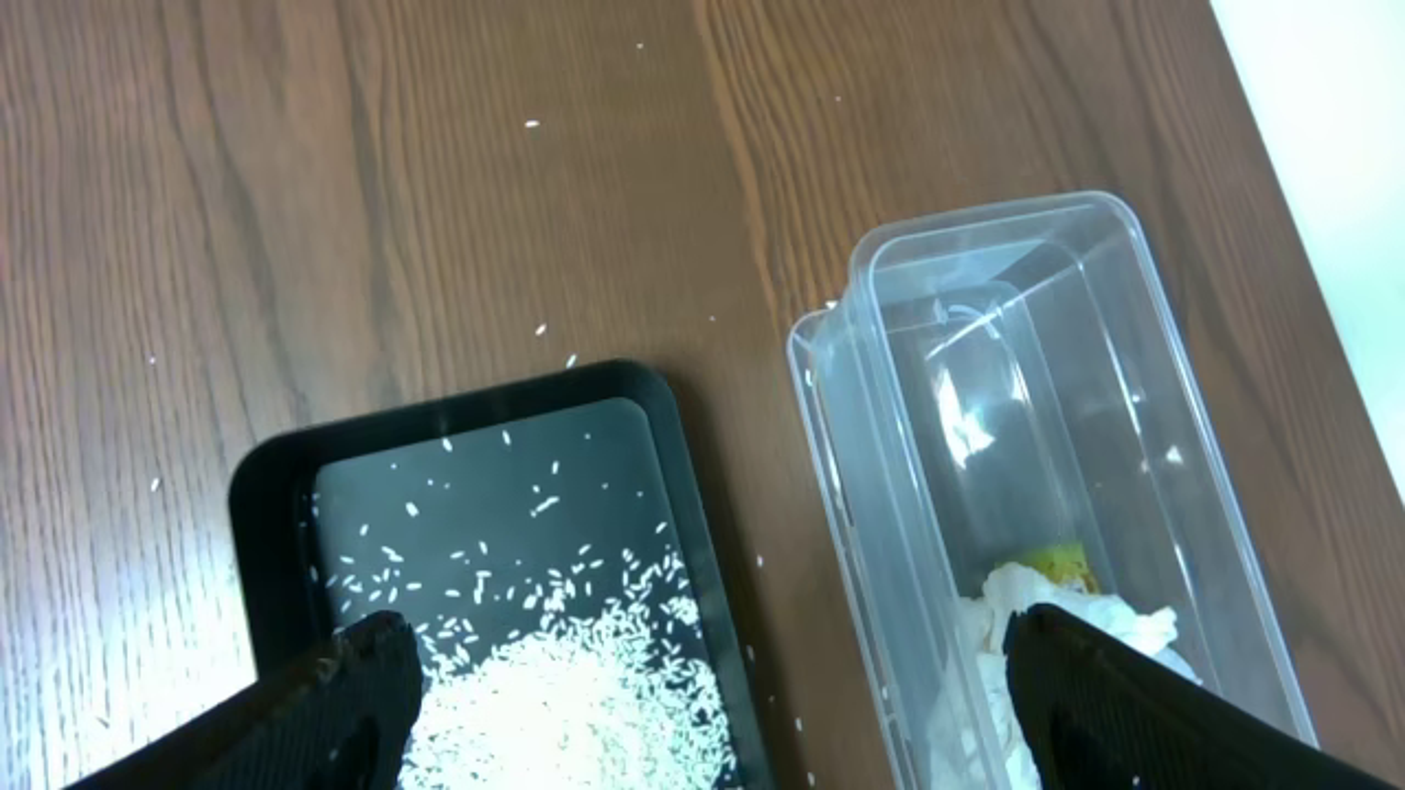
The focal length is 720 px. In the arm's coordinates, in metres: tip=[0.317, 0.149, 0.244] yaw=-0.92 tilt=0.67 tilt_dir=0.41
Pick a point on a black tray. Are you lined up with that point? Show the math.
Black tray: pixel (330, 479)
Going straight down, the gripper lands at: (603, 566)
Gap right in the image ~ -0.126 m
Gap up in the image ~ 0.038 m
Image right, in the arm's axes = (cos(yaw), sin(yaw)) = (cos(-0.92), sin(-0.92)) = (0.606, -0.796)
Image up, in the arm's axes = (-sin(yaw), cos(yaw)) = (0.796, 0.606)
Move = gap right * image right + gap up * image up = -0.126 * (0.606, -0.796) + 0.038 * (0.796, 0.606) = (-0.046, 0.123) m
New position = tip + move = (0.317, 0.149) + (-0.046, 0.123) = (0.271, 0.272) m
Distance to move = sqrt((-0.046)**2 + 0.123**2) = 0.131 m
Lined up (within 0.02 m)? 0.131 >= 0.02, so no
